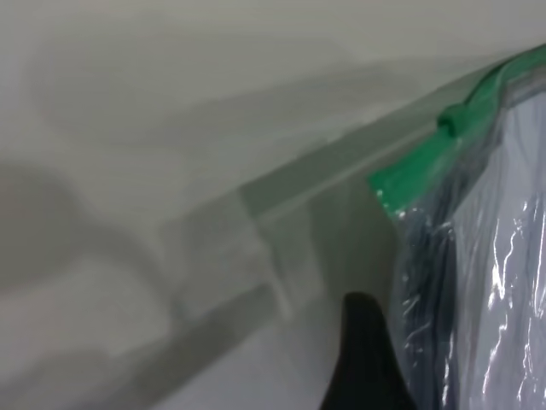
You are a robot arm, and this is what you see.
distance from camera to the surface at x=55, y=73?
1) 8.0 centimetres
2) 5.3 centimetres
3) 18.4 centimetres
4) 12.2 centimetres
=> 4
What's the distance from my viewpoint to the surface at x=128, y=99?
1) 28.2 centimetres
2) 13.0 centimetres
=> 2
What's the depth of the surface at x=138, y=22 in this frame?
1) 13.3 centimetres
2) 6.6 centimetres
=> 1
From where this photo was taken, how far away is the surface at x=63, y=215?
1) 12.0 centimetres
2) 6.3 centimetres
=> 1
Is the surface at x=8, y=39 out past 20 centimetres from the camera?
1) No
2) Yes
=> 1
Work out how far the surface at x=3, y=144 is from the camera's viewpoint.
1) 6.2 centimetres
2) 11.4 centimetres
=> 2
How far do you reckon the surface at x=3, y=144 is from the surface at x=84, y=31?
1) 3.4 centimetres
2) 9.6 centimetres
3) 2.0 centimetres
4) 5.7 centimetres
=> 1
